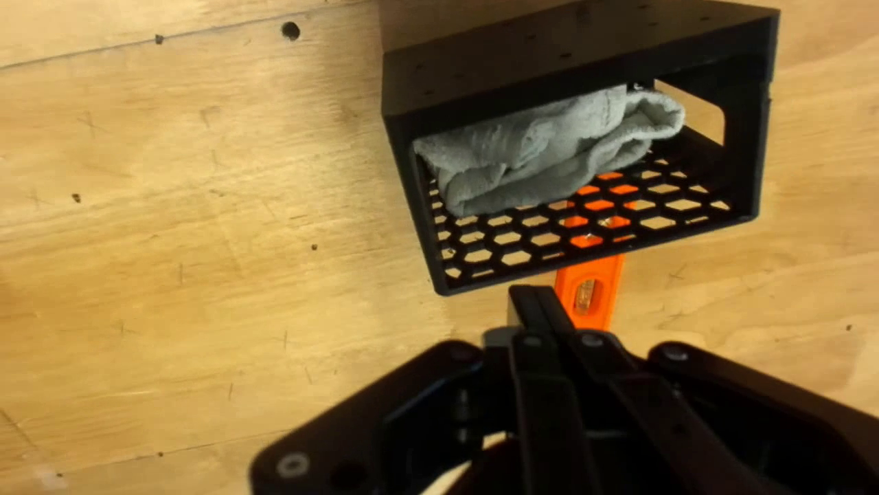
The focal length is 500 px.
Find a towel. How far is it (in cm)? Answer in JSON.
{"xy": [517, 160], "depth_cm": 22.9}
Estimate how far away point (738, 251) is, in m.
0.38
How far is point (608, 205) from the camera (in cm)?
25.0
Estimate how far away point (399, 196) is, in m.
0.33
